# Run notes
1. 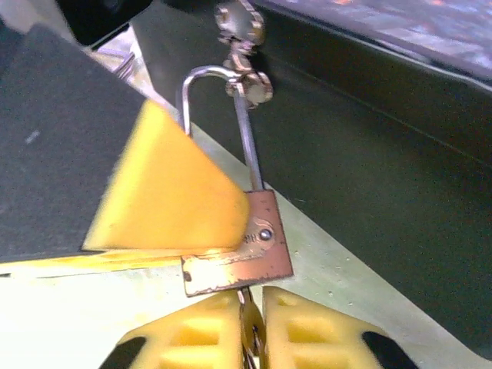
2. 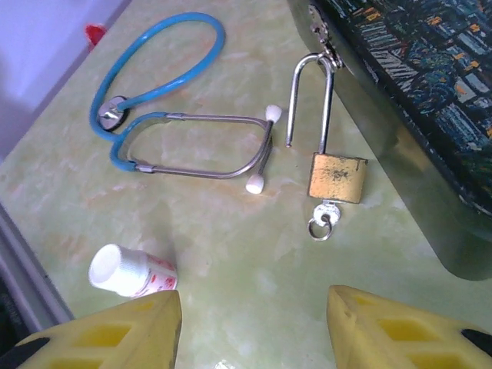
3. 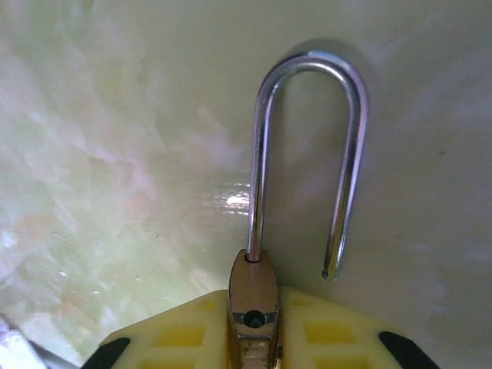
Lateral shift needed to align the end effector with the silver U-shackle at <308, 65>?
1.0 centimetres right
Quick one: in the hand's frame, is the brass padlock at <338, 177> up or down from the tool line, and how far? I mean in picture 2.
0.6 centimetres up
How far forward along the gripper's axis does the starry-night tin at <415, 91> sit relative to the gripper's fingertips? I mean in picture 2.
About 3.3 centimetres
